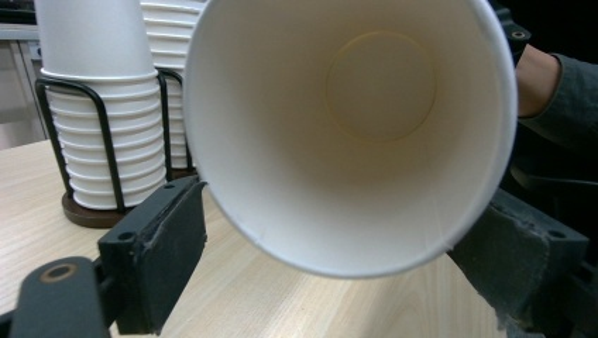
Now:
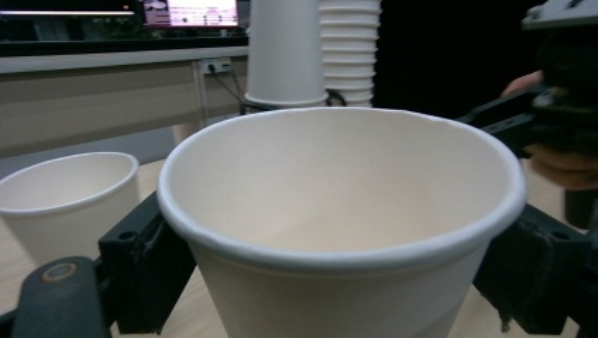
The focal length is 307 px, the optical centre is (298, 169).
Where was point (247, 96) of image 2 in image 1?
[44, 71]
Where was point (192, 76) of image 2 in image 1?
[14, 62]
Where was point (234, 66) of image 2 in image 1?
hidden
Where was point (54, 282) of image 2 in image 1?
on the gripper
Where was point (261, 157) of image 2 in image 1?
out of view
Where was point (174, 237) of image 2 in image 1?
on the gripper
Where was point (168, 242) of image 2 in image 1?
on the gripper
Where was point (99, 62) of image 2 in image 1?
out of view
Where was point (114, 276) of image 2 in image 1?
on the gripper
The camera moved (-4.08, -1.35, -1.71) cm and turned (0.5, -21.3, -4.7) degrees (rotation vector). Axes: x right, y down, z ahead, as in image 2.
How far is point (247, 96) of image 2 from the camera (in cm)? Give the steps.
Same point in image 1: (44, 71)
Lens distortion: small
Corrected for the turn = (44, 71) rotated by (-0.5, 21.3, 4.7) degrees = (203, 79)
Parallax in x = 203 - 247 = -44 px
Pixels from centre = 203 - 298 = -95 px
Depth = (focal length · move right - pixels from centre · move ahead) / parallax = (307 · (-4.08) - (-95) · (-1.71)) / (-44) = (-1252.56 - 162.45) / (-44) = -1415.01 / (-44) = 32.2 cm
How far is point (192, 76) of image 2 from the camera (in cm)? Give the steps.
Same point in image 1: (14, 62)
Lens distortion: small
Corrected for the turn = (14, 62) rotated by (-0.5, 21.3, 4.7) degrees = (184, 73)
Parallax in x = 184 - 192 = -8 px, too small to triangulate
Depth by eye ≈ 168.1 cm
